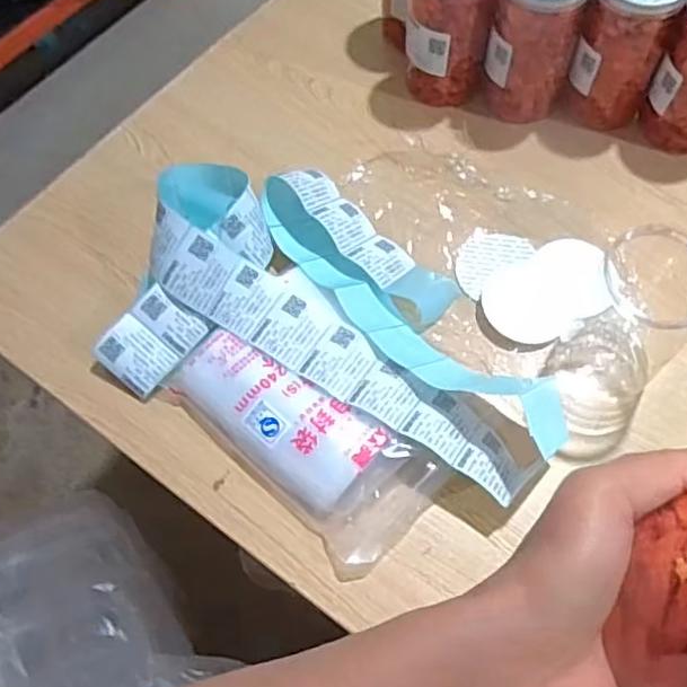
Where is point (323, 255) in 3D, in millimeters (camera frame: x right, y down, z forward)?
(-18, -81, 631)

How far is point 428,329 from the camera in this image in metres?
0.618

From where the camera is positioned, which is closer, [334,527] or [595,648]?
[595,648]

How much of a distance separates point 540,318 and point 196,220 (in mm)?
322

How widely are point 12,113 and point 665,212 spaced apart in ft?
4.966

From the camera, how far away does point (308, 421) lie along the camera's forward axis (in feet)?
1.784

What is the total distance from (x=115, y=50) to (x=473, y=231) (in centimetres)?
148.0

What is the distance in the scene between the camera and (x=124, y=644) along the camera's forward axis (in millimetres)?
716

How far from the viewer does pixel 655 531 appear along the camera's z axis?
0.229 m

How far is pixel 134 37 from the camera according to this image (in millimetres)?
1813

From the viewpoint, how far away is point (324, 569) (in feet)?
1.749

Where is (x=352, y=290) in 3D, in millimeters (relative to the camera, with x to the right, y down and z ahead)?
(8, -46, 601)

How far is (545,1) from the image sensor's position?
0.598m

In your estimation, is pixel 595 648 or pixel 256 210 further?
pixel 256 210

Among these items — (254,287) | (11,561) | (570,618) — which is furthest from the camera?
(11,561)

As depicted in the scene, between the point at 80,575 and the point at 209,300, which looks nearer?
the point at 209,300

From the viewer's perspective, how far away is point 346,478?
529mm

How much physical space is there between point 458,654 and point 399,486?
32.1 centimetres

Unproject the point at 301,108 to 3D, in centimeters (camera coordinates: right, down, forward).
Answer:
(-4.4, -24.7, 73.1)

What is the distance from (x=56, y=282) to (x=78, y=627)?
37.8 cm

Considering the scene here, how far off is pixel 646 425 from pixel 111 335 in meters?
0.459

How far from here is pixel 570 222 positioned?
0.660 meters

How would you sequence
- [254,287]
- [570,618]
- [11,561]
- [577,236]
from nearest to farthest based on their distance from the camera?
[570,618], [254,287], [577,236], [11,561]
